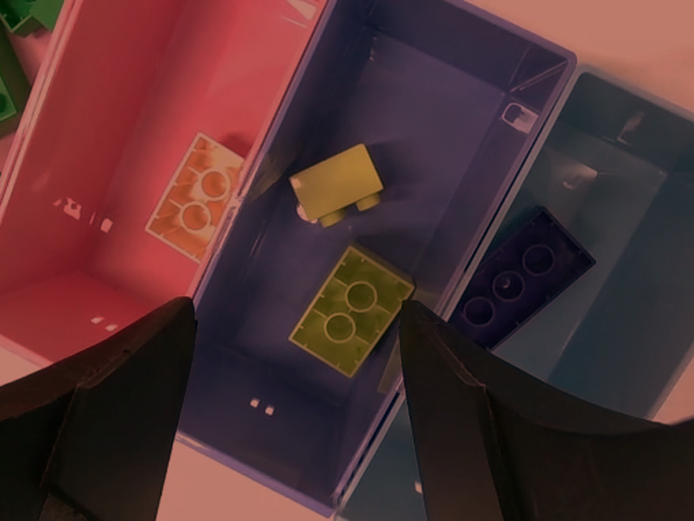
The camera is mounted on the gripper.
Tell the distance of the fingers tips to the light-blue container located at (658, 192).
0.167 m

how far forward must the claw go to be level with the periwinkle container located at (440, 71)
0.118 m

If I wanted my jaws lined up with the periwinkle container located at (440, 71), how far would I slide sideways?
right by 0.057 m

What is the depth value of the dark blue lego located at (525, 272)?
0.219 m

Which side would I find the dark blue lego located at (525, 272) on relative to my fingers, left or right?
right

